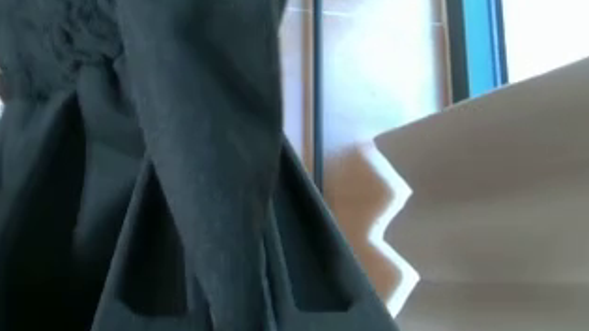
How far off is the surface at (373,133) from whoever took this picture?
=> About 1.308 m from the camera.
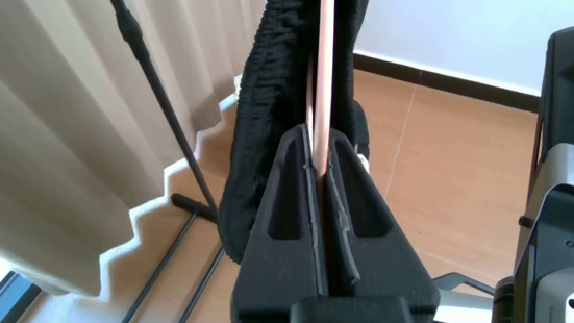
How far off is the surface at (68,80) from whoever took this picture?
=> About 0.774 m from the camera.
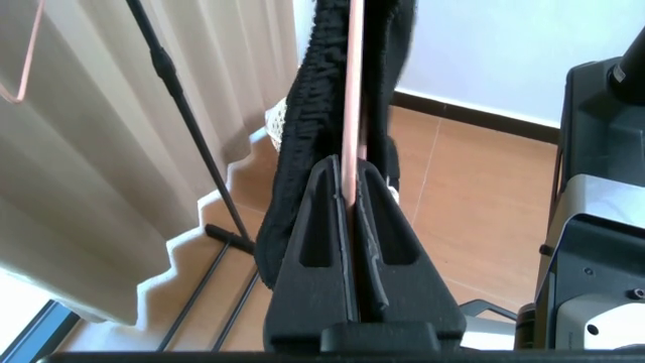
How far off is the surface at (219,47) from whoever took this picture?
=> About 1.086 m from the camera.
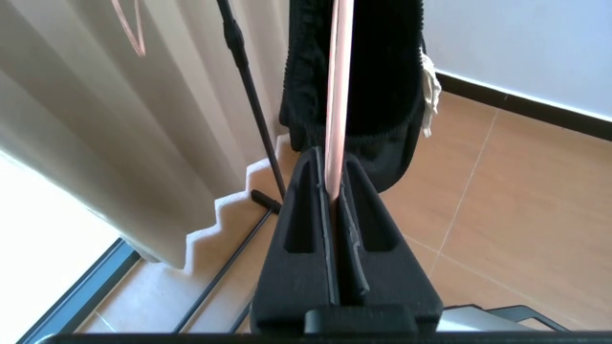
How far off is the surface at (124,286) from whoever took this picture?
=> About 1.158 m from the camera.
